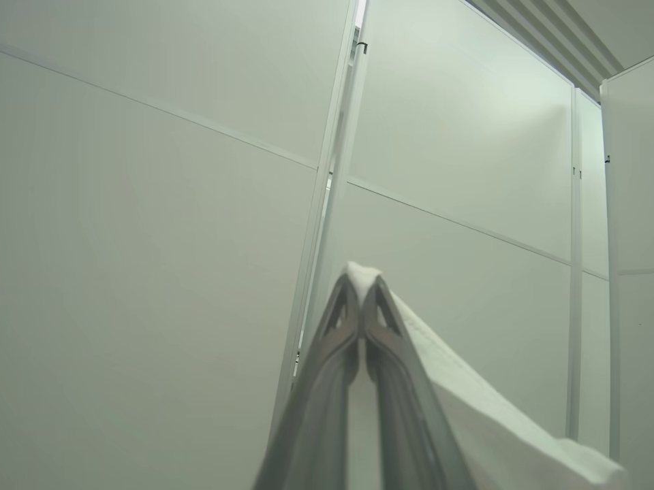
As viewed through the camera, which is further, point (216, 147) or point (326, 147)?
point (326, 147)

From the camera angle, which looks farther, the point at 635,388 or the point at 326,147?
the point at 635,388

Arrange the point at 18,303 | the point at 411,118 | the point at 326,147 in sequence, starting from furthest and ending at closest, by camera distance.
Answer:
the point at 411,118, the point at 326,147, the point at 18,303

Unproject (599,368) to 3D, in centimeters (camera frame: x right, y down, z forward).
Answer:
(94.4, 43.5, 106.8)

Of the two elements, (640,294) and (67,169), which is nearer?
(67,169)

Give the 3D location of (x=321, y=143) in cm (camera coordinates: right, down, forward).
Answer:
(-1.2, -22.7, 75.2)

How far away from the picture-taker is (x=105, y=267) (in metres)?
0.58

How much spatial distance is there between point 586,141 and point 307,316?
4.309ft

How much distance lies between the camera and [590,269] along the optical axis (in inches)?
43.87

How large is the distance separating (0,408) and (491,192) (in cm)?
113.5

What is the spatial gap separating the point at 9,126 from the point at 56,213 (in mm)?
145

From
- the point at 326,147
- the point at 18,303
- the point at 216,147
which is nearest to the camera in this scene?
the point at 18,303

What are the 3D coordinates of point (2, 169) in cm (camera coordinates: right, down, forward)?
(-48.3, -11.2, 52.6)

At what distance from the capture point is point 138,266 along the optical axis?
59.4 centimetres

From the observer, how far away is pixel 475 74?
39.02 inches

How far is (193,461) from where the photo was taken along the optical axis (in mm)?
601

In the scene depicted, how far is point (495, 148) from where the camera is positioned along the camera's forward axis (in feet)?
3.26

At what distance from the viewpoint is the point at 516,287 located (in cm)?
95.8

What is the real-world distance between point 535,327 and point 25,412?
3.827ft

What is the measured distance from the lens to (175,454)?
0.59 meters

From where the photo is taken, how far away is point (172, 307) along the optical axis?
0.61 metres

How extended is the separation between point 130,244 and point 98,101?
0.24 m

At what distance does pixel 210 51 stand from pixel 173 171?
258 millimetres
